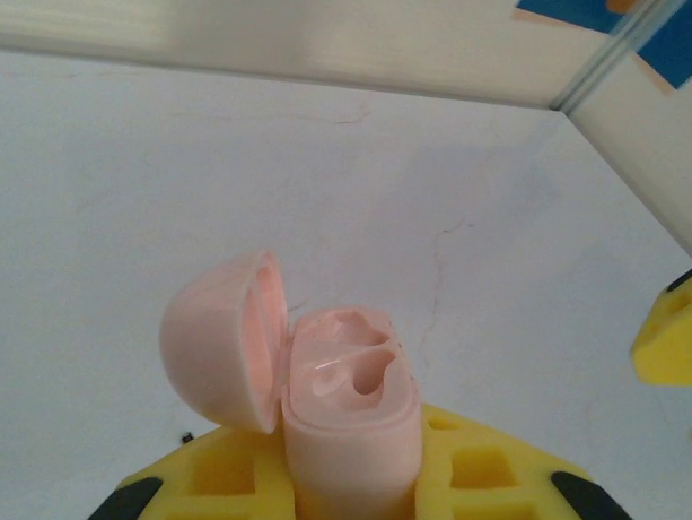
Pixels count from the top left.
Looking through the camera, the pink charging case near <349, 444> is about 5.9 cm away.
Of point <358, 423> and point <465, 53>, the more distant from the viewpoint is point <465, 53>.
The z-distance from the camera to point <11, 150> is 32.3 cm.
The distance separating point <31, 310> and the pink charging case near <349, 444> is roughly 28.0 cm.
